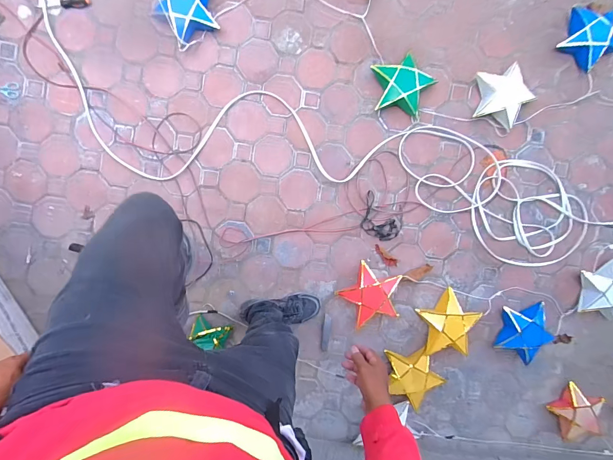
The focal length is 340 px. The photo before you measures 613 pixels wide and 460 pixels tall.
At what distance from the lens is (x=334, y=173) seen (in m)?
1.317

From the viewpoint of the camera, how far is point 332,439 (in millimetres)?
1347

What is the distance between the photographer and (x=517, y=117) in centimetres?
130.4

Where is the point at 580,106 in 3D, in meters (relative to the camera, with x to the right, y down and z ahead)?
(1.054, -0.477, 1.331)

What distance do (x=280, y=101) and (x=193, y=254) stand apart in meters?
0.682

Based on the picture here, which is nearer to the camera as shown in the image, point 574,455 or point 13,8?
point 13,8

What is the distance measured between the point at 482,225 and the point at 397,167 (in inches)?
16.01

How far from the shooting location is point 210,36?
51.30 inches

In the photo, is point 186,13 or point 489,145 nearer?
point 186,13

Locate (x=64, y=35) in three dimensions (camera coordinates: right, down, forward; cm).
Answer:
(-92.5, -74.2, 130.0)

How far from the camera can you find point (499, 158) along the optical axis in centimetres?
135.6

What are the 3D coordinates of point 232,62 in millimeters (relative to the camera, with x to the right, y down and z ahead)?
(-286, -641, 1309)

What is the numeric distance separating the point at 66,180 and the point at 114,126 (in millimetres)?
286

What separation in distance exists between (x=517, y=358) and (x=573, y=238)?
1.749 ft

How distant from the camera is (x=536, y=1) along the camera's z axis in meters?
1.311

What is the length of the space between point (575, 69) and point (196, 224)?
1532 millimetres

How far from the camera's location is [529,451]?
1437mm

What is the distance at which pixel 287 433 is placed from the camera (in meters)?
0.520

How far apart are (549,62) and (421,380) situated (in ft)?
4.187

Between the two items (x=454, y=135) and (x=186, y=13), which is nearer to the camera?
(x=186, y=13)

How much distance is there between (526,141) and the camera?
134.3 centimetres
